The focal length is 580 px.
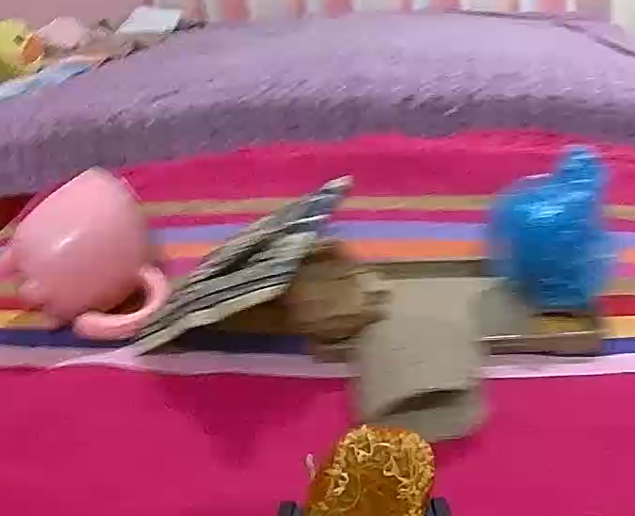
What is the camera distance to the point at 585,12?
7.853 feet

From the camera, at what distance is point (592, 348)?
0.25 meters

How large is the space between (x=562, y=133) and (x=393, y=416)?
0.88 metres

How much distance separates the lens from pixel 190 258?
1.184ft

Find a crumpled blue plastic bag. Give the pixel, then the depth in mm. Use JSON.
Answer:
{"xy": [555, 235], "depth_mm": 263}

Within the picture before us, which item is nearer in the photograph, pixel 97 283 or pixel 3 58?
pixel 97 283

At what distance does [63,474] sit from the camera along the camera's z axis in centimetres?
21.4

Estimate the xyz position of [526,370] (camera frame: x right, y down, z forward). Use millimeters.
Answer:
(93, 48, 245)

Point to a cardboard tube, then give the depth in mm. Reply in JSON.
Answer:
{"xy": [423, 377], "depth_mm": 215}

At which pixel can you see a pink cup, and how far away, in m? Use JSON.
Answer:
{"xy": [84, 254], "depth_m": 0.290}

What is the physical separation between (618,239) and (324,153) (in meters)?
0.23

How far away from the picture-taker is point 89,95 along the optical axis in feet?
4.12

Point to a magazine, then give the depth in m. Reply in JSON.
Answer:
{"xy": [249, 268], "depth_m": 0.254}

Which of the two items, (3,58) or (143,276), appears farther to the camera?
(3,58)

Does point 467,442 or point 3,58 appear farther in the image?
point 3,58

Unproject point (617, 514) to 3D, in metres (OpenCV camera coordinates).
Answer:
(0.106, 0.087, 0.170)

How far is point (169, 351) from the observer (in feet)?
0.93

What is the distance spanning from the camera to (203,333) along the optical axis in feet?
0.96

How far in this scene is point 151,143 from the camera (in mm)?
1080

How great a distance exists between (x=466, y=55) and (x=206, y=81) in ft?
1.74

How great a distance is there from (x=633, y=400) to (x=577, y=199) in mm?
103
